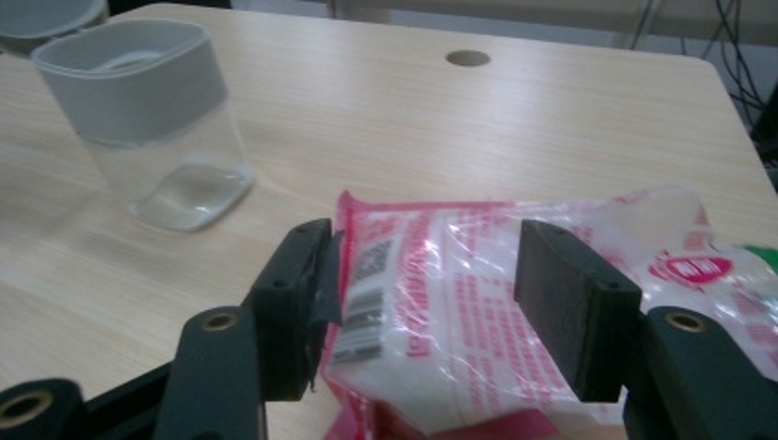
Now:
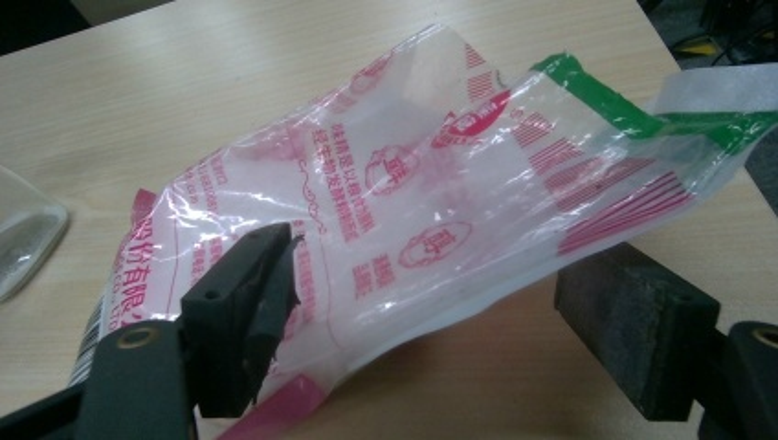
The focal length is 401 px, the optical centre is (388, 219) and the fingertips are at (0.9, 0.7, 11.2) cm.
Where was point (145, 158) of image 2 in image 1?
[321, 155]
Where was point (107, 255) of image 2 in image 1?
[284, 228]
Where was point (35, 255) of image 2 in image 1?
[225, 204]
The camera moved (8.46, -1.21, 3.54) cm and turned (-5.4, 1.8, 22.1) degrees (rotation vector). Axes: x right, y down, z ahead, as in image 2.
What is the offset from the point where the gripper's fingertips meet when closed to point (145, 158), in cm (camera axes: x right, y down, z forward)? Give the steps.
Same point in image 1: (321, 155)
Lens distortion: small
With the camera's turn undone = (321, 155) rotated by (5.4, -1.8, -22.1) degrees = (280, 149)
Parallax in x = 280 - 145 = 135 px
Pixels from centre = 280 - 388 = -108 px
Depth = (focal length * move right - pixels from centre * move ahead) / parallax = (401 * 8.46 - (-108) * 3.54) / 135 = (3392.46 - (-382.32)) / 135 = 3774.78 / 135 = 28.0 cm
Right of the camera = (x - centre x) * depth / focal length = (145 - 388) * 28.0 / 401 = -17.0 cm
Down from the camera = (y - centre y) * depth / focal length = (158 - 219) * 28.0 / 401 = -4.3 cm
Offset = (right, down, depth) - fingertips = (-17.0, -4.3, 28.0) - (0.9, 0.7, 11.2) = (-17.9, -5.0, 16.8) cm
Between the fingers? no
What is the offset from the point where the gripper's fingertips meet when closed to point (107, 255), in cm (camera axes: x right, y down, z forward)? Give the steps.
Same point in image 1: (284, 228)
Lens distortion: small
With the camera's turn undone = (284, 228) rotated by (5.4, -1.8, -22.1) degrees = (275, 232)
Parallax in x = 275 - 107 = 168 px
Pixels from centre = 275 - 388 = -113 px
Depth = (focal length * move right - pixels from centre * move ahead) / parallax = (401 * 8.46 - (-113) * 3.54) / 168 = (3392.46 - (-400.02)) / 168 = 3792.48 / 168 = 22.6 cm
Right of the camera ≈ -16.0 cm
Down from the camera ≈ 2.1 cm
Offset = (right, down, depth) - fingertips = (-16.0, 2.1, 22.6) - (0.9, 0.7, 11.2) = (-16.9, 1.4, 11.4) cm
Between the fingers? no
